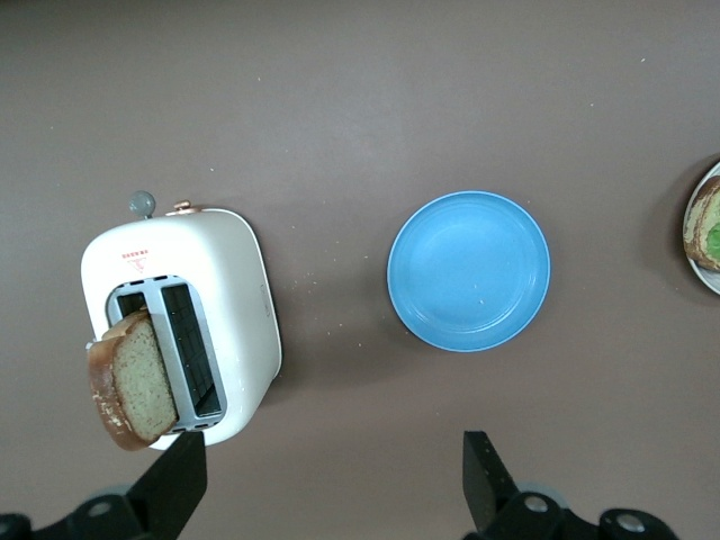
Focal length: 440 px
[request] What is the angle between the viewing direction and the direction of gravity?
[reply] ~10 degrees.
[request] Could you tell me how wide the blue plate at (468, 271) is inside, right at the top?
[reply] ~187 millimetres.
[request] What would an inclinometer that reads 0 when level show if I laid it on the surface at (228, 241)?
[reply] ~89 degrees.
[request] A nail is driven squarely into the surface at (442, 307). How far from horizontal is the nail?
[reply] ~88 degrees.
